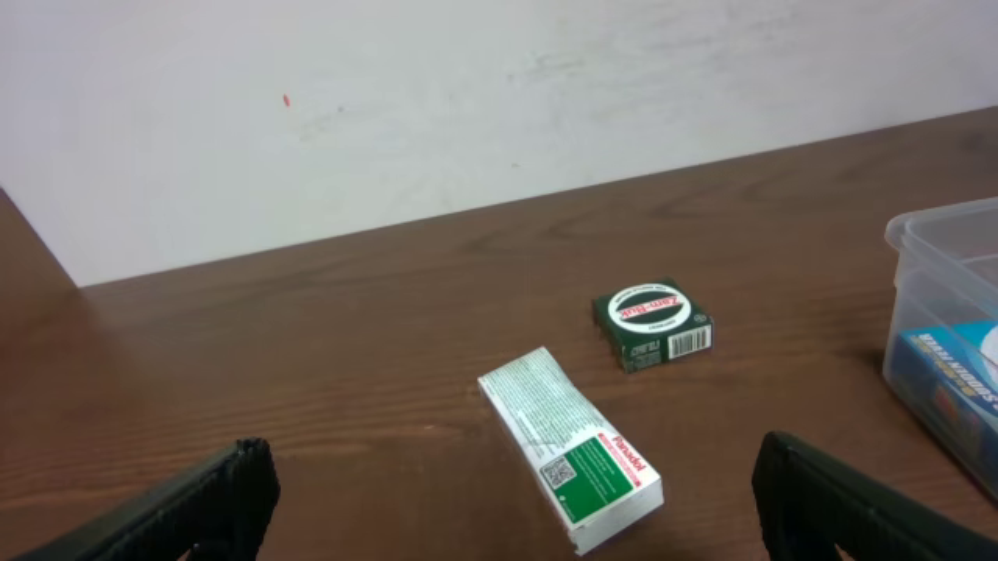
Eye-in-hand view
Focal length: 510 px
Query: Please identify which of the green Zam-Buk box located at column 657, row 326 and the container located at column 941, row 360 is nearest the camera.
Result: Going with the container.
